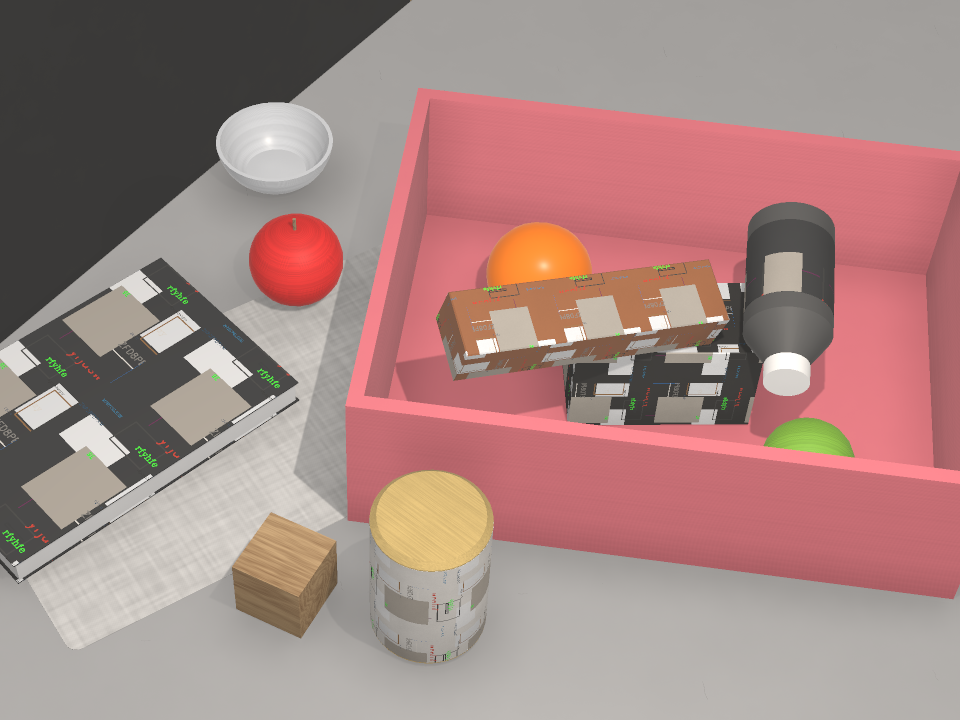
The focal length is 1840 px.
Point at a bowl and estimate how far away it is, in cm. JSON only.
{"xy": [274, 147], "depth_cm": 144.7}
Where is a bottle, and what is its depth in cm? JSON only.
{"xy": [789, 292], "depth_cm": 118.7}
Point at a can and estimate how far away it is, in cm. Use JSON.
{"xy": [429, 565], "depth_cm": 107.1}
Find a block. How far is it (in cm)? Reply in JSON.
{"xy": [285, 574], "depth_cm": 113.5}
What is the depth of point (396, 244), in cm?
122.3
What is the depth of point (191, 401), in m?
1.26
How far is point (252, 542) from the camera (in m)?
1.15
